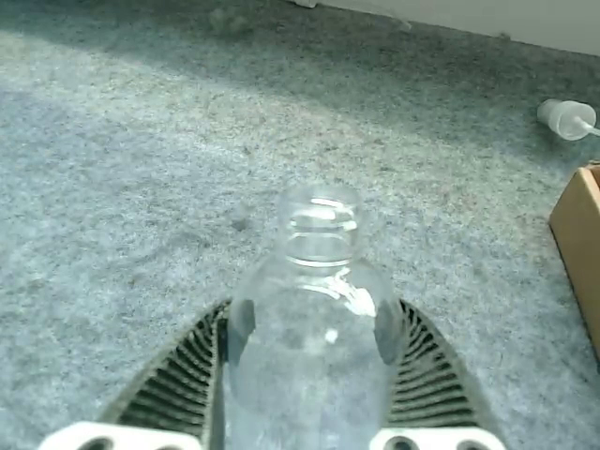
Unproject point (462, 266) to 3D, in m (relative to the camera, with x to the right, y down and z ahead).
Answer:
(0.082, 0.022, 0.229)

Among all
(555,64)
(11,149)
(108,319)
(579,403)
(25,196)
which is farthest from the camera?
(555,64)

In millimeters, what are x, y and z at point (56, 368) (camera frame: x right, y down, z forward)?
(-114, 64, 190)

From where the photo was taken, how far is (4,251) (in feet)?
0.755

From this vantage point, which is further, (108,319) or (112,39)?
(112,39)

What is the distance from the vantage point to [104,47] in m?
0.367

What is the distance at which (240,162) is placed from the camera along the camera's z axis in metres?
0.279

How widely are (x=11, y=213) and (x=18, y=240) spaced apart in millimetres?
24

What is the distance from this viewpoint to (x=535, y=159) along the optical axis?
0.933 feet

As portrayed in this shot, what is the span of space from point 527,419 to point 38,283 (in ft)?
0.790

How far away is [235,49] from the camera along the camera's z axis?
36.9cm

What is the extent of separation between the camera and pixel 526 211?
255 mm

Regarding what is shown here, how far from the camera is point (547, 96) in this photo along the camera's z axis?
1.079ft

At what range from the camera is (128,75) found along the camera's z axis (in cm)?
34.1

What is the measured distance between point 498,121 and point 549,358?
0.179m

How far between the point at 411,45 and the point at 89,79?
271 mm

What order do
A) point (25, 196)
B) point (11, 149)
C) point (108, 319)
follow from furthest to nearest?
1. point (11, 149)
2. point (25, 196)
3. point (108, 319)

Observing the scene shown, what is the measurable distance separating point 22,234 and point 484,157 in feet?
0.942

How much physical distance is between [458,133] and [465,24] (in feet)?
0.503

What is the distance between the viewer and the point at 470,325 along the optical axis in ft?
0.680

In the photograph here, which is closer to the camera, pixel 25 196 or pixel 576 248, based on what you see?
pixel 576 248

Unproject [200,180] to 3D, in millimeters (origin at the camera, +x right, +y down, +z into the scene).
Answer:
(-70, -29, 267)
